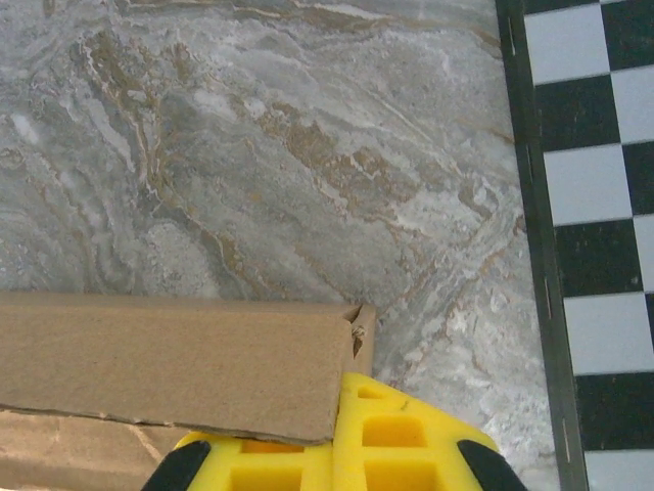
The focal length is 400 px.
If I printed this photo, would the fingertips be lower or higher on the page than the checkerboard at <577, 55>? The fingertips are lower in the photo.
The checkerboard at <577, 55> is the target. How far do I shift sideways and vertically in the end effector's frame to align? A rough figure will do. Move the gripper 137 mm right and 74 mm up.
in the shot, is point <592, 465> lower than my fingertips Yes.
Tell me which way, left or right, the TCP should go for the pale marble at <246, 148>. Left, judging by the image.
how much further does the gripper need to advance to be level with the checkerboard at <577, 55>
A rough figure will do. Something like 171 mm.
